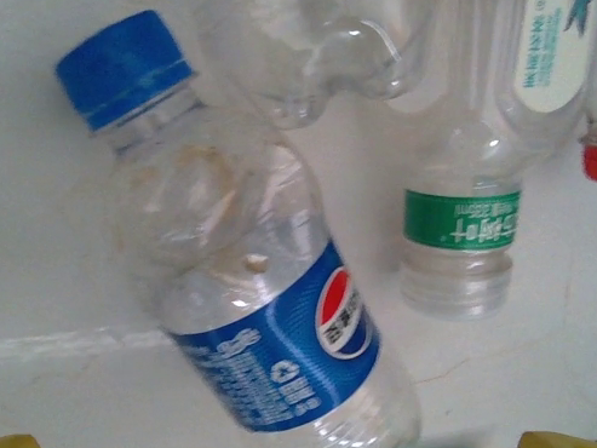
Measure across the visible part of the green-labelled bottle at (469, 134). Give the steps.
Actual size ≈ 5.8 cm
Opposite edges: (390, 102), (535, 162)
Apparent size = √((535 - 390)² + (162 - 102)²) = 157 px
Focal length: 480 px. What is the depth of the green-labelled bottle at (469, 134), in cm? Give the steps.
Depth = focal length × actual size / apparent size = 480 × 5.8 / 157 = 17.7 cm
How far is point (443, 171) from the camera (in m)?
0.16
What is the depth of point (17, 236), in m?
0.14
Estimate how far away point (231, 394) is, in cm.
13.6
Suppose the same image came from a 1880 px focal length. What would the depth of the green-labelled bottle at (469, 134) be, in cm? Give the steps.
Depth = focal length × actual size / apparent size = 1880 × 5.8 / 157 = 69.5 cm
